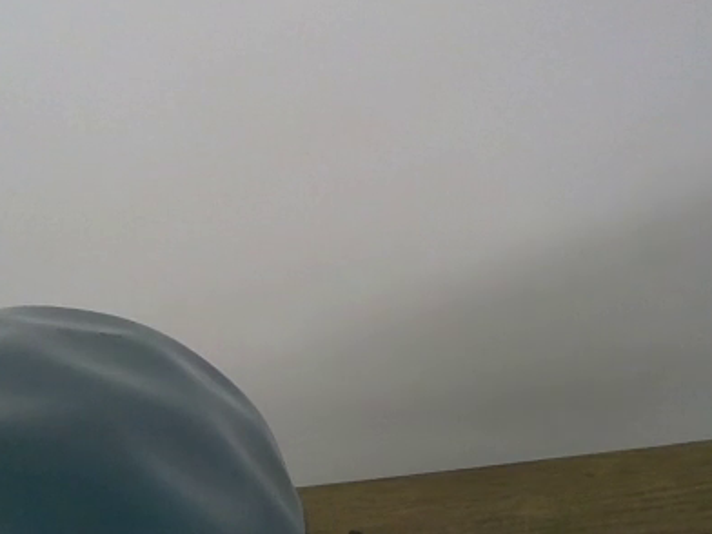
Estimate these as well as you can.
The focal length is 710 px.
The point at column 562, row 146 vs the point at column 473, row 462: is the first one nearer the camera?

yep

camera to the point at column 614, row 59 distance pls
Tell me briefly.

Close to 33.5 centimetres.

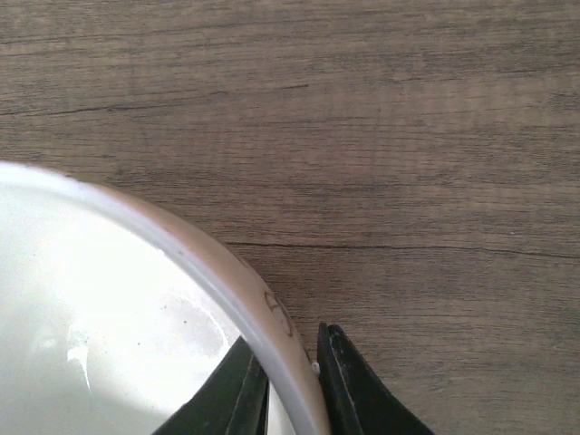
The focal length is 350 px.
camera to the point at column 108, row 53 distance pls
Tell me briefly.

Close to 12.8 centimetres.

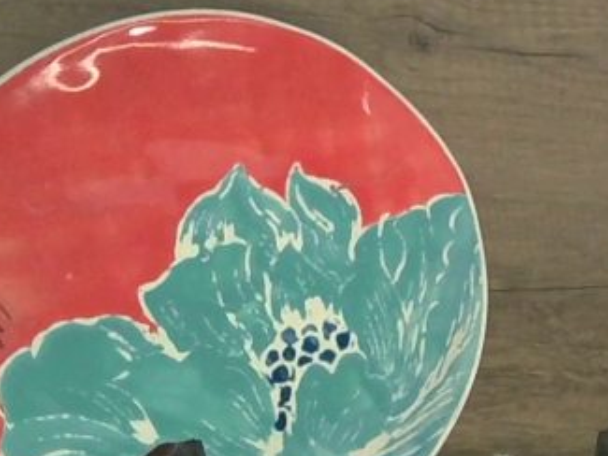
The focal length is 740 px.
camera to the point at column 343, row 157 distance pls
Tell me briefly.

Close to 31.5 centimetres.

